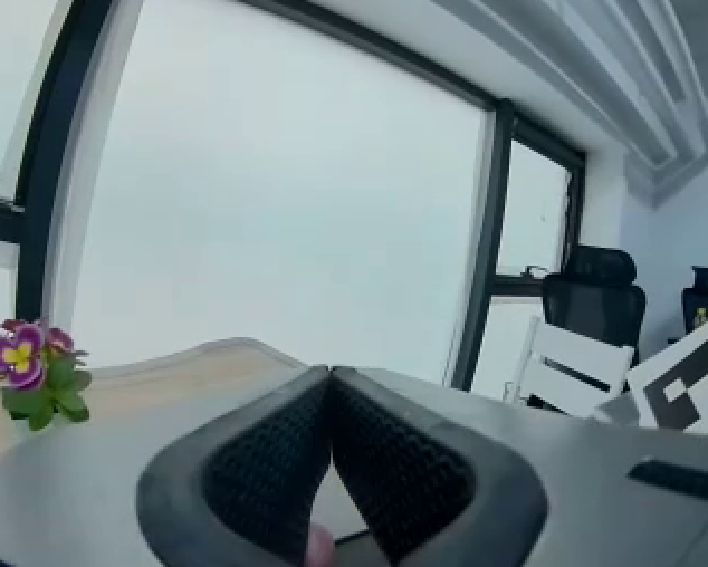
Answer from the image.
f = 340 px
<question>is point (x=278, y=320) behind point (x=242, y=152) depth-wise
Answer in JSON.</question>
<answer>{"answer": true}</answer>
<question>Is point (x=278, y=23) or is point (x=470, y=121) the farther one from the camera? Answer in JSON.</question>
<answer>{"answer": "point (x=470, y=121)"}</answer>
<question>which is nearer, point (x=246, y=59) or point (x=624, y=284)
Answer in JSON.</question>
<answer>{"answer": "point (x=246, y=59)"}</answer>
<question>distance camera point (x=434, y=224)
Use inches. Answer in JSON.</question>
<answer>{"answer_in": 54.5}</answer>
<question>Please estimate how far point (x=242, y=152) lies from point (x=278, y=320). Use inches. Answer in JSON.</question>
<answer>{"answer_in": 22.2}</answer>
<question>How far off is point (x=434, y=224) from point (x=624, y=284) in inches? Answer in JSON.</question>
<answer>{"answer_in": 36.8}</answer>
<question>How far would I have to move to get from point (x=278, y=23) to point (x=470, y=121) in a straight line in inches? Answer in JSON.</question>
<answer>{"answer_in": 37.3}</answer>
